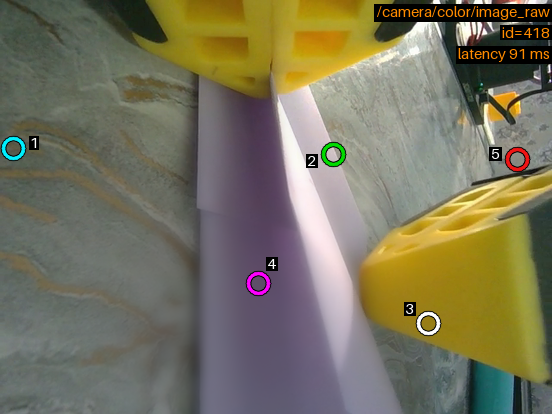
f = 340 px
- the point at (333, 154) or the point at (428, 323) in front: point at (428, 323)
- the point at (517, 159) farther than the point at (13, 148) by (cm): 57.4
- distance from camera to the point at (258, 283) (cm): 8.9
